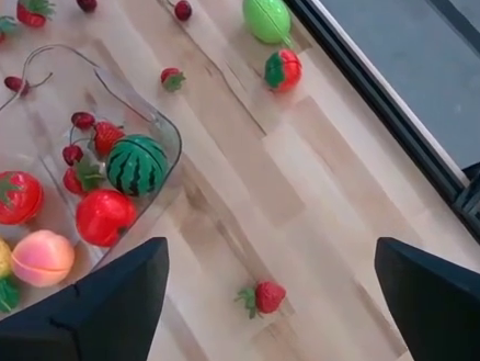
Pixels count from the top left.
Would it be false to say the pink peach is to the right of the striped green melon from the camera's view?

yes

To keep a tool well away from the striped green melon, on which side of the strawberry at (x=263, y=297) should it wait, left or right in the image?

right

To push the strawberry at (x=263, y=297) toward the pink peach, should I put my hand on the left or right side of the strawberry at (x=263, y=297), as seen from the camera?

right

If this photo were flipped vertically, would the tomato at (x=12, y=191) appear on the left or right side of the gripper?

left

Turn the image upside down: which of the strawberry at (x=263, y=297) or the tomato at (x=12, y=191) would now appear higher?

the strawberry

